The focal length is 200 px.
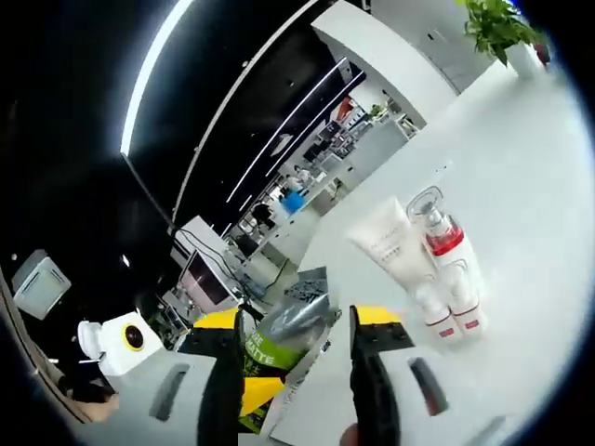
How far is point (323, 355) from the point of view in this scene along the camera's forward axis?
1.020 feet

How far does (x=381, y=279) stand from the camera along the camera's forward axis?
0.36 meters

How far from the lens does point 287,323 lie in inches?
4.30

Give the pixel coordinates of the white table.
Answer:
(530, 186)

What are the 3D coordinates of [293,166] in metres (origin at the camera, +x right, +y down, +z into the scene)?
(-0.078, -1.463, 5.058)

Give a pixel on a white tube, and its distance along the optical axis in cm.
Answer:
[389,243], 16.6 cm

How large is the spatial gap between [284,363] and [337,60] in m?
4.92

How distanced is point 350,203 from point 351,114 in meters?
4.45

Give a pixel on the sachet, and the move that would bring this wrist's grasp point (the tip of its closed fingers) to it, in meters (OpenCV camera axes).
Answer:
[279, 346], offset (-0.022, 0.022, -0.024)

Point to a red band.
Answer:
(448, 244)

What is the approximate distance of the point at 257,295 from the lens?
11.263 ft

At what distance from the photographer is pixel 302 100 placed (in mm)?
3855

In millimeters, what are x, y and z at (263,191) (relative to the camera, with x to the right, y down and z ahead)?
(-870, -799, 5126)

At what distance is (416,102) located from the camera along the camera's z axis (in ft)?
5.83

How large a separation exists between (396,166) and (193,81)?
7.622 ft

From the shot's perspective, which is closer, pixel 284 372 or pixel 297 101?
pixel 284 372

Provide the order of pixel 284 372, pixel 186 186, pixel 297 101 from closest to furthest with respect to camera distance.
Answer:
1. pixel 284 372
2. pixel 186 186
3. pixel 297 101

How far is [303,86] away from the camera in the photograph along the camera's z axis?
134.76 inches

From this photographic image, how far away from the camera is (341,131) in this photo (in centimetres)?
448.1

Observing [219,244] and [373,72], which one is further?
[219,244]

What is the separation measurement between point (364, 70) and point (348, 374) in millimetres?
3116
